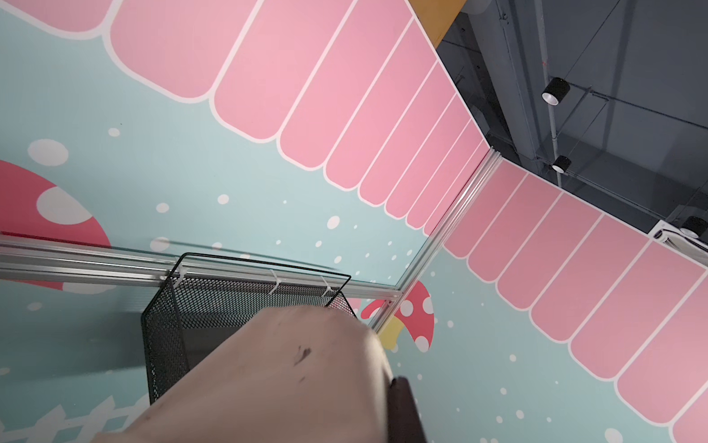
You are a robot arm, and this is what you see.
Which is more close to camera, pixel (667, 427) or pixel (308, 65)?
pixel (308, 65)
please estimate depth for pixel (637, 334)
~587 millimeters
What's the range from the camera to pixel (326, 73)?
~474 millimeters
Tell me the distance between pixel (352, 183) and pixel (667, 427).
~779 millimeters
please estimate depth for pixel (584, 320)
~650 millimeters
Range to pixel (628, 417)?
~568 millimeters
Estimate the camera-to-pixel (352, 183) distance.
~628 millimeters
